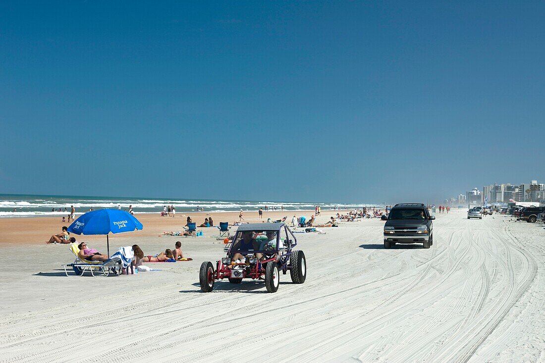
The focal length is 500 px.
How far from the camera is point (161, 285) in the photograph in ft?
38.4

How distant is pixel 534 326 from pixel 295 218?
45722 millimetres

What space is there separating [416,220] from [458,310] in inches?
521

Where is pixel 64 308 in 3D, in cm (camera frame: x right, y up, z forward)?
(-373, -228, 890)

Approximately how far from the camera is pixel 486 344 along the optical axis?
639 centimetres

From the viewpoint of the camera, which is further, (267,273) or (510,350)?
(267,273)

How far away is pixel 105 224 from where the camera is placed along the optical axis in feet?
43.2

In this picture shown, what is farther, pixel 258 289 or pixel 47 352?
pixel 258 289

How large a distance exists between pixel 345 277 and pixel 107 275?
6463 millimetres

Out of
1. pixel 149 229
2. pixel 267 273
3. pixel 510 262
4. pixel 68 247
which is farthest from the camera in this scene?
pixel 149 229

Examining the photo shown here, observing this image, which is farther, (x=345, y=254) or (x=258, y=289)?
(x=345, y=254)

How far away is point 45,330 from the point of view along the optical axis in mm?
7266

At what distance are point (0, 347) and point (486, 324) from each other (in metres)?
6.76

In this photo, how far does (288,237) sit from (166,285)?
315cm

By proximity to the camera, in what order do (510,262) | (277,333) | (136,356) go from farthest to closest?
(510,262) → (277,333) → (136,356)

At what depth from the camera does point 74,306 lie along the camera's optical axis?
909 centimetres

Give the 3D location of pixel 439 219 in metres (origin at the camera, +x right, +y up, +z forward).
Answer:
(19.34, -4.41, 57.41)

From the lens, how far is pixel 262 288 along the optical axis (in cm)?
1120

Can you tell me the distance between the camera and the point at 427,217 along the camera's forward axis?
21.8 meters

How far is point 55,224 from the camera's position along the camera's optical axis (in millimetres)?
42875

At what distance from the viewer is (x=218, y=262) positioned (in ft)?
36.3

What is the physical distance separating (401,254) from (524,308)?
33.9ft

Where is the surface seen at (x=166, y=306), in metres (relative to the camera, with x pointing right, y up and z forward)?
(-1.92, -2.28, 9.02)
